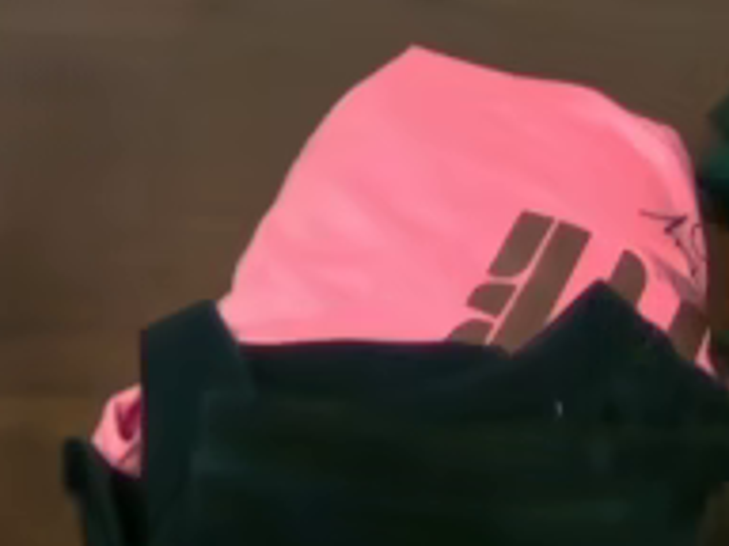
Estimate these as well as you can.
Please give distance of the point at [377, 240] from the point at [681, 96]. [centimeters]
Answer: 18.9 centimeters
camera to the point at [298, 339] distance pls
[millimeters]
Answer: 313 millimeters
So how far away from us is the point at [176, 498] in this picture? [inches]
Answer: 10.2 inches
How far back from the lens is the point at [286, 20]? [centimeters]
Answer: 52.3 centimeters
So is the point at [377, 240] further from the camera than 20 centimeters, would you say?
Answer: yes
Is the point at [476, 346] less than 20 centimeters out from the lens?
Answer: no
